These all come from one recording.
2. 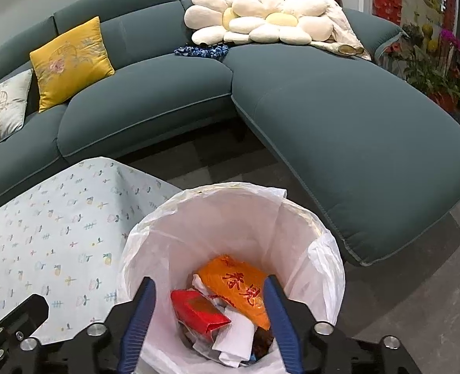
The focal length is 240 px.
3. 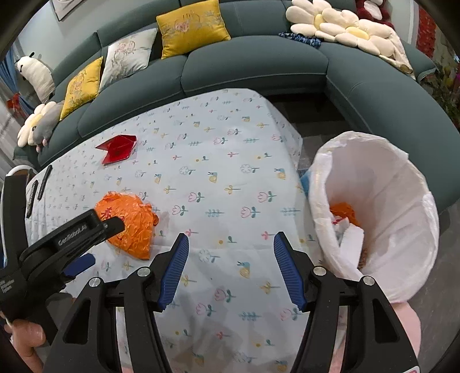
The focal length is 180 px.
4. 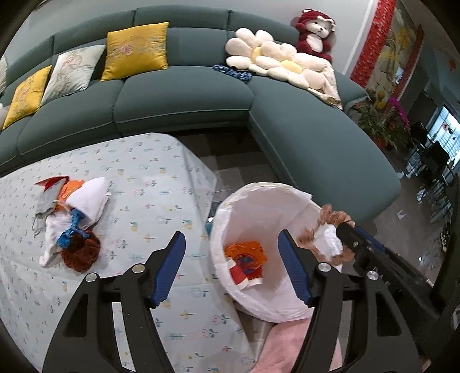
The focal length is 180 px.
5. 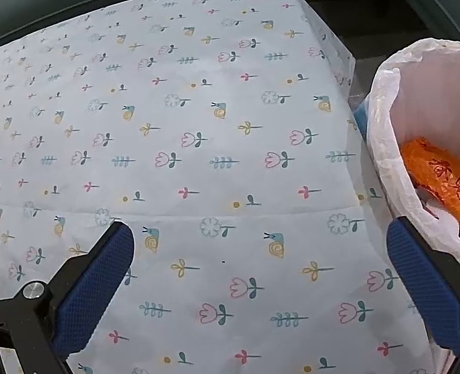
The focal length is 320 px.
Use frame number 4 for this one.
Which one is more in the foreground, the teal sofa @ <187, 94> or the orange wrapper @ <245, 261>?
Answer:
The orange wrapper is closer to the camera.
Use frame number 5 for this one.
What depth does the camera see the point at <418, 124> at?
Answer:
I'd estimate 14.0 inches.
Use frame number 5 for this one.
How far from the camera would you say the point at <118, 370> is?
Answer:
It's about 8.2 inches away.
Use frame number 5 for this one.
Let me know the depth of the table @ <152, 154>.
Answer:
11.3 inches or so.
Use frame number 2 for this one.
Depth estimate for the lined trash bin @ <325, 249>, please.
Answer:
That's 10.1 inches.
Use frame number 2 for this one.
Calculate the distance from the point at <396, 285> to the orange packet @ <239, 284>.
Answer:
Roughly 25.0 inches.
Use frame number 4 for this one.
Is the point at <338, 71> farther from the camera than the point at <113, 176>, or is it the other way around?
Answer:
The point at <338, 71>, by depth.
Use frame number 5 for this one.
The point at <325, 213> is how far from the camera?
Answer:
9.4 inches or so.
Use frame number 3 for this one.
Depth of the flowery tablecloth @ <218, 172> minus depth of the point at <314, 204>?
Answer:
About 3.3 inches further away.
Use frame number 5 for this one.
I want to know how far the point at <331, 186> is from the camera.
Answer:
Its depth is about 9.6 inches.
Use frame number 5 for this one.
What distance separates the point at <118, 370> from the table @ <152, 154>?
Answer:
I'd say 7.6 inches.
